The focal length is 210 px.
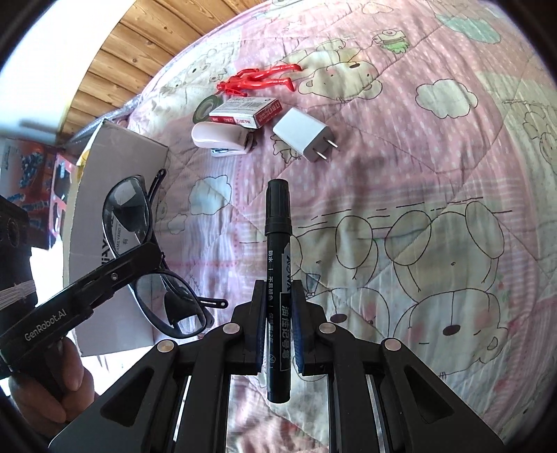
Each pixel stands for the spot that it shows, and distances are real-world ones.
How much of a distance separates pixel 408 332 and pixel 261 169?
20.3 cm

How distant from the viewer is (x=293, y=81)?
212 millimetres

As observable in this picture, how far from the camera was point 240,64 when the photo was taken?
10.31 inches

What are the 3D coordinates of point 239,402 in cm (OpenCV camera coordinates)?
(-4.3, 19.8, 19.3)

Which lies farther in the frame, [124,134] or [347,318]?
[124,134]

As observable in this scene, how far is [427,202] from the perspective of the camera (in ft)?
0.458

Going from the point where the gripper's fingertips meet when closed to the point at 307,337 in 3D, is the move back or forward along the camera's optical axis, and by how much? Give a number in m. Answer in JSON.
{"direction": "back", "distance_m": 0.054}

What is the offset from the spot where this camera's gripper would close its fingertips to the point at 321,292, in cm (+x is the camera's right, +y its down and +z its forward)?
(3.7, 1.3, 4.3)

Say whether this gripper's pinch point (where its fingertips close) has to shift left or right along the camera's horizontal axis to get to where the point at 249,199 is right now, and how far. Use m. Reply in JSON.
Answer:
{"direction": "left", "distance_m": 0.028}

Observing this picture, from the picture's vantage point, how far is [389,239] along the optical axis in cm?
15.2

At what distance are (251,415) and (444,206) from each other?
288 mm

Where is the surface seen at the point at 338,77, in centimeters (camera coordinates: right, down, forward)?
(7.0, -17.2, 18.6)

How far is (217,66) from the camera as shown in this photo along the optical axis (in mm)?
290

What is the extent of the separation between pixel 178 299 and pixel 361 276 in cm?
14.6

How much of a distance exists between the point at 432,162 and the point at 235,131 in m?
0.190

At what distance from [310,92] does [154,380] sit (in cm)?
26.3

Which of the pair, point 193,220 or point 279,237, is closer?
point 279,237

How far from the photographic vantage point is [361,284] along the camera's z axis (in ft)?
0.518

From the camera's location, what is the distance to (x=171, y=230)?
0.269 m

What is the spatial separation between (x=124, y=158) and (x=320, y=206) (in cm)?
24.1

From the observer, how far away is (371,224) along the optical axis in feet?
0.524

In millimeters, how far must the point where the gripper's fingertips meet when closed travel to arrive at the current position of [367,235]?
86

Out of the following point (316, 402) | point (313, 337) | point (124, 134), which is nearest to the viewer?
point (313, 337)

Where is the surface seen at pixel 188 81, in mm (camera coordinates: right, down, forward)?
(-176, -304, 326)

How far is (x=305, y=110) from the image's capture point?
0.655ft

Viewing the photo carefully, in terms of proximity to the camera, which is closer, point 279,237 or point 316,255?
point 279,237

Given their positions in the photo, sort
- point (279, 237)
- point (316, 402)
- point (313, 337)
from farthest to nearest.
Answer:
1. point (316, 402)
2. point (279, 237)
3. point (313, 337)
